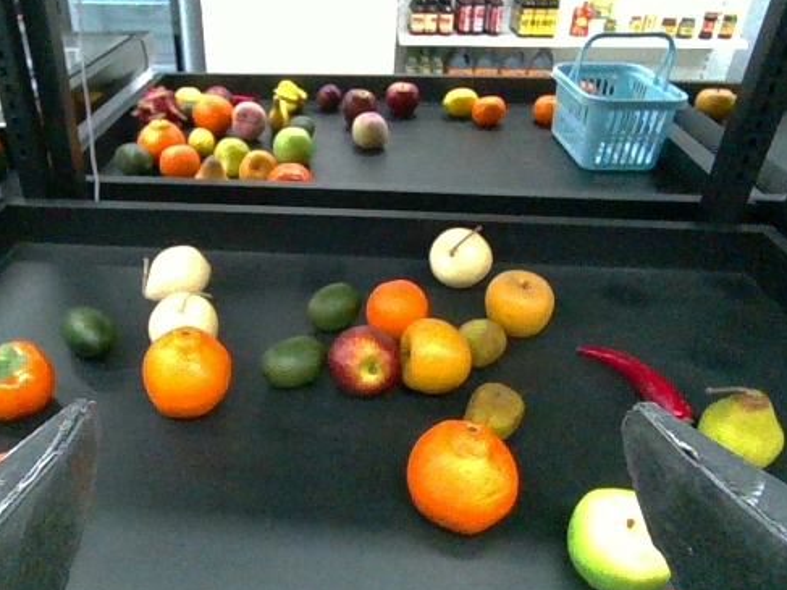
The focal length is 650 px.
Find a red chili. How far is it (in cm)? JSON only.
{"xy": [653, 387], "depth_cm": 72.4}
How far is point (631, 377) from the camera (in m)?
0.755
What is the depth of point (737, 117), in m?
0.969
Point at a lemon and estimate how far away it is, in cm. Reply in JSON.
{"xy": [459, 102], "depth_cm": 173.1}
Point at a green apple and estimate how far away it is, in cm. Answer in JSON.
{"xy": [614, 555], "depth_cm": 51.2}
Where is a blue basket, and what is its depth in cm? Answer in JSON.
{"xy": [614, 107], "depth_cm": 131.3}
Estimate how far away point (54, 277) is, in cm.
98.4
